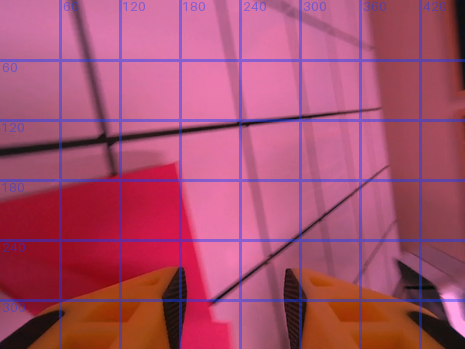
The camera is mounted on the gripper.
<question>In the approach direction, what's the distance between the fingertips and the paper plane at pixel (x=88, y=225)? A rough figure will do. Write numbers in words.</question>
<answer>Twenty-seven millimetres</answer>
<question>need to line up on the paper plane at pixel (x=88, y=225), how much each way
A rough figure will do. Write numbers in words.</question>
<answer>Sixty millimetres to the left, two millimetres up</answer>
